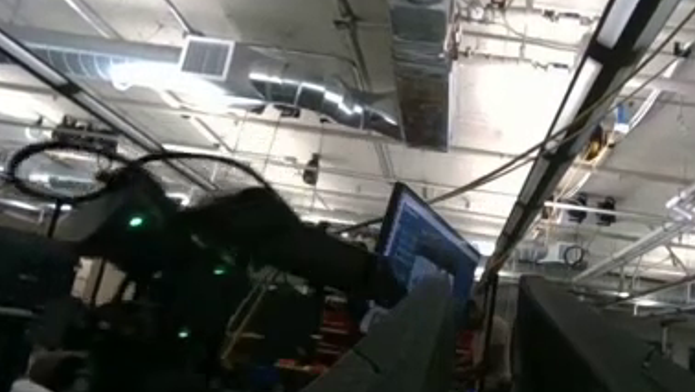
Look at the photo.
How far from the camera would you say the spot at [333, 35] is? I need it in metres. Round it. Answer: 3.8 metres.
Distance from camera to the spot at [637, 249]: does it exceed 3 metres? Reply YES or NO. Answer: YES.
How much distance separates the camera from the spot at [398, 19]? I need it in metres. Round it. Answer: 3.0 metres.
